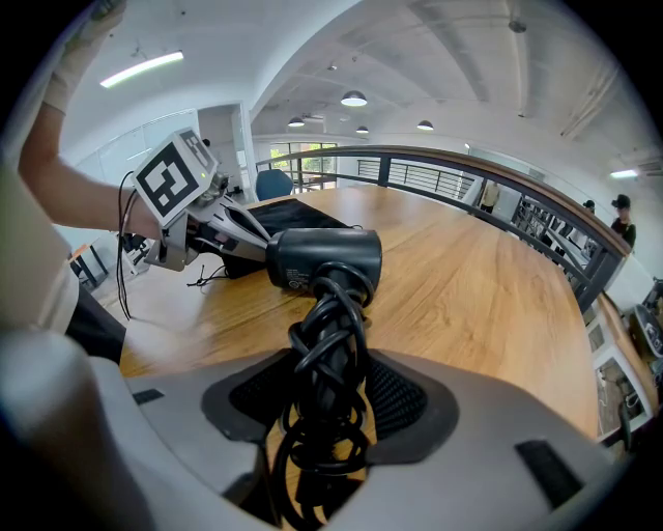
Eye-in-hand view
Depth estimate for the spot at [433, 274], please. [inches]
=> 8.3 inches
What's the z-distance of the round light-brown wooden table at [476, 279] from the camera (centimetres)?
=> 19.9 centimetres
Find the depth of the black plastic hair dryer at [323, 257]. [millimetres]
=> 128 millimetres
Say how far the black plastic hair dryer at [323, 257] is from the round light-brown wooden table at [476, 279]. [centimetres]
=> 25.2 centimetres
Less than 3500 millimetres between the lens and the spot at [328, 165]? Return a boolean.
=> false
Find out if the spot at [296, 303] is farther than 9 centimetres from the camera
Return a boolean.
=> true
